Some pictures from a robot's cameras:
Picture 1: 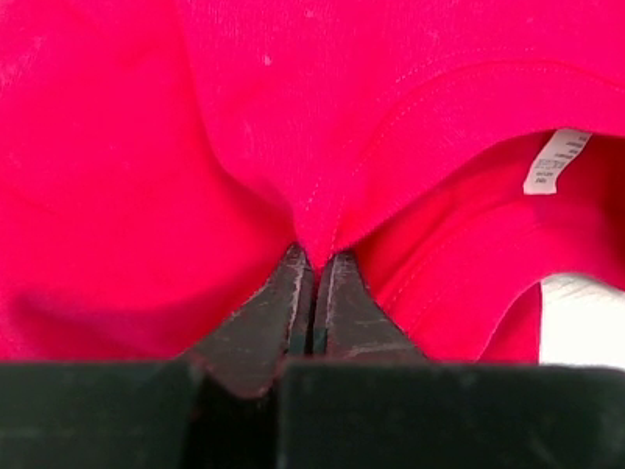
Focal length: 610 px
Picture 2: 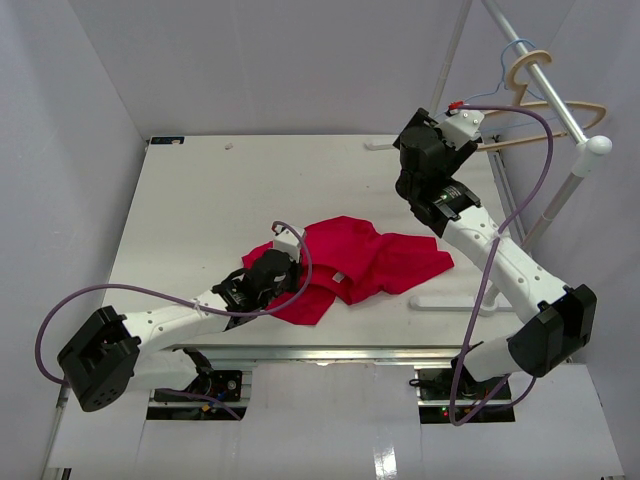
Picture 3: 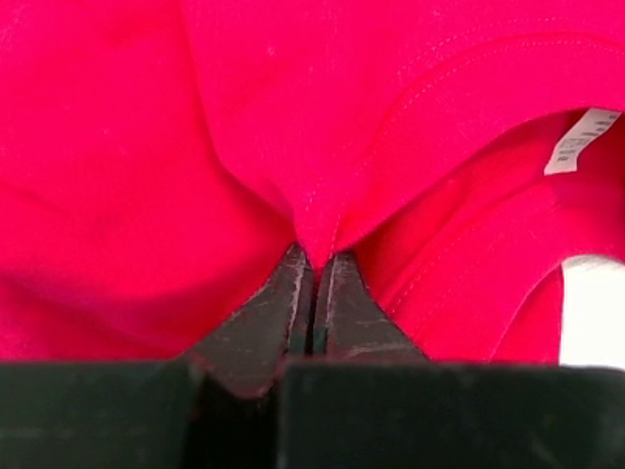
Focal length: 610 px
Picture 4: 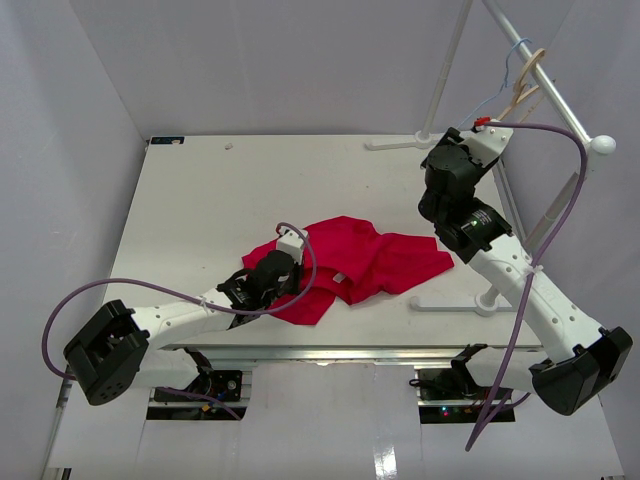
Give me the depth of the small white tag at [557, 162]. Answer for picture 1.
It's about 206 mm away.

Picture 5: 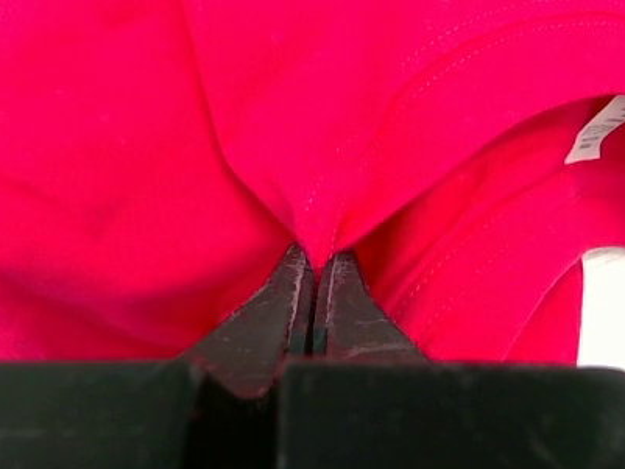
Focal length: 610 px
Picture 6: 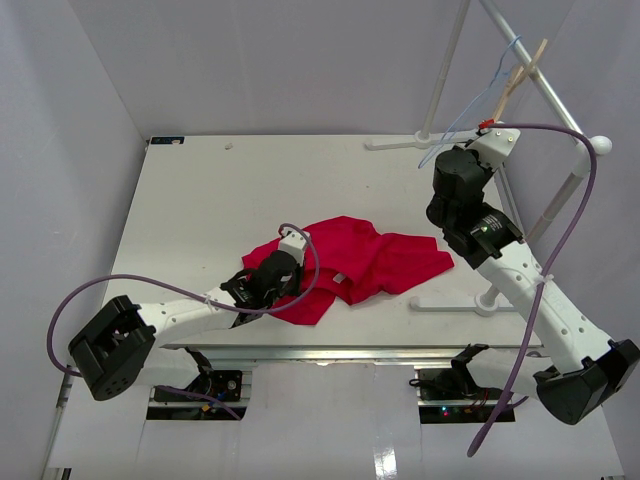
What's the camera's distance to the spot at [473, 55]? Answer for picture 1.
It's about 159 mm away.

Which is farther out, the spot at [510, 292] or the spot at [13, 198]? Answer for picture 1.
The spot at [510, 292], it's more distant.

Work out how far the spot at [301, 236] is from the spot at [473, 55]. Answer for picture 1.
It comes to 67 mm.

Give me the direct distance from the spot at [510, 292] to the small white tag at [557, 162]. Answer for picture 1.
Somewhere around 48 mm.

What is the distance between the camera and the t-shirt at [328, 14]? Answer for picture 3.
Estimated at 154 mm.

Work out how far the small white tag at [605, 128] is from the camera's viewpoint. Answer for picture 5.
Depth: 185 mm.

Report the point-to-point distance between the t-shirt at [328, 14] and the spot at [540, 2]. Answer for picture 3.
I'd say 56 mm.

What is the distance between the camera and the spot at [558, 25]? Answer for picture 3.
I'd estimate 152 mm.

